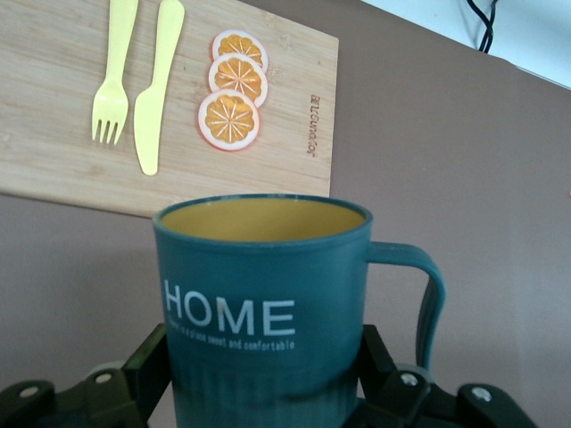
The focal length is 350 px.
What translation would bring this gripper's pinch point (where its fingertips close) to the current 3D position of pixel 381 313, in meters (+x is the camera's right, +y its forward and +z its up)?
(0.108, 0.198, -0.038)

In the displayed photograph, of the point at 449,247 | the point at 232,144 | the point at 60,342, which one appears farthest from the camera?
the point at 449,247

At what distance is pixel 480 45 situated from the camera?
1.727 ft

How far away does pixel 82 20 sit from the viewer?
0.295 meters

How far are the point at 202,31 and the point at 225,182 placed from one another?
0.503 feet

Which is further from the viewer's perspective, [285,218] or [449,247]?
[449,247]

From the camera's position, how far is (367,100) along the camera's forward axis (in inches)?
16.31

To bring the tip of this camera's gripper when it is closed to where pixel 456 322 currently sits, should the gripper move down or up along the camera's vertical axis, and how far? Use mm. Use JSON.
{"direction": "down", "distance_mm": 58}

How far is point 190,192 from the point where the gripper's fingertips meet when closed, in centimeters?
17.6

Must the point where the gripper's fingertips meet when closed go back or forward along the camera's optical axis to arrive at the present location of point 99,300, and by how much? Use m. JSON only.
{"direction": "forward", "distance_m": 0.108}

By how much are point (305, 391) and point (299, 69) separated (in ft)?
1.095

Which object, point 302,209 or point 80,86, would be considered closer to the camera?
point 302,209

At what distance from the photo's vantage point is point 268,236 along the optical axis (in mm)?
161

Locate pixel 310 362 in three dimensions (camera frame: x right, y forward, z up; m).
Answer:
(0.007, 0.111, -0.046)

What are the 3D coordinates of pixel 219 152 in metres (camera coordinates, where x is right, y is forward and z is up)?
(-0.063, 0.316, 0.059)

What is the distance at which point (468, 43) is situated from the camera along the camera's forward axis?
0.519m

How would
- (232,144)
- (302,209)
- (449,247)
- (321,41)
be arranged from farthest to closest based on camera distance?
(449,247)
(321,41)
(232,144)
(302,209)

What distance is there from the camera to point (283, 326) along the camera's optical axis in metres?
0.104

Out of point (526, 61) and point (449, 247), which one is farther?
point (526, 61)

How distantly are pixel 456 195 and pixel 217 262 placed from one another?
0.412 metres

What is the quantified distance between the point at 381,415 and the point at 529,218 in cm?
50.6

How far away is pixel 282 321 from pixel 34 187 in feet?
0.820

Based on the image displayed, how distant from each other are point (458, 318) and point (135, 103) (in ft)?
1.329

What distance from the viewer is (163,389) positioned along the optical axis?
13.6 centimetres

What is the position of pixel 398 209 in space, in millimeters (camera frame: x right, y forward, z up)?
(127, 398, 10)

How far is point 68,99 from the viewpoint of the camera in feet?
0.912

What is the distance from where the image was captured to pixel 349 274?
0.365 feet
